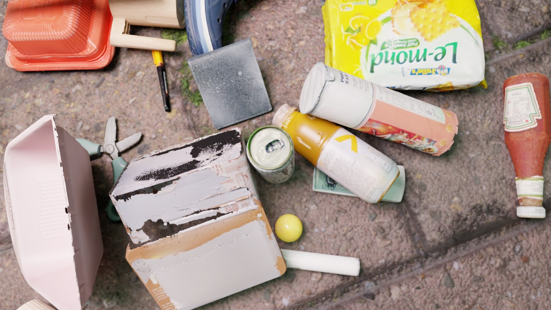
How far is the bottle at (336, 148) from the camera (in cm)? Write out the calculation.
Opposite edges: (275, 112), (390, 188)
True size across the view ≈ 19.4 cm
Size in the image = √((390 − 275)² + (188 − 112)²) = 138 px
Focal length ≈ 390 px
Distance = focal length × true size / size in the image = 390 × 19.4 / 138 = 54.8 cm
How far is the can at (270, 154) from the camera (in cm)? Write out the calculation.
Opposite edges: (270, 125), (270, 183)
True size across the view ≈ 7.9 cm
Size in the image = 183 − 125 = 58 px
Distance = focal length × true size / size in the image = 390 × 7.9 / 58 = 53.1 cm
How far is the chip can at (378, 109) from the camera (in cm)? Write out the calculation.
Opposite edges: (303, 84), (453, 141)
True size across the view ≈ 22.2 cm
Size in the image = √((453 − 303)² + (141 − 84)²) = 160 px
Distance = focal length × true size / size in the image = 390 × 22.2 / 160 = 54.1 cm
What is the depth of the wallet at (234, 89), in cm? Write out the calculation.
Opposite edges: (218, 48), (244, 121)
True size across the view ≈ 11.5 cm
Size in the image = √((244 − 218)² + (121 − 48)²) = 77 px
Distance = focal length × true size / size in the image = 390 × 11.5 / 77 = 58.2 cm
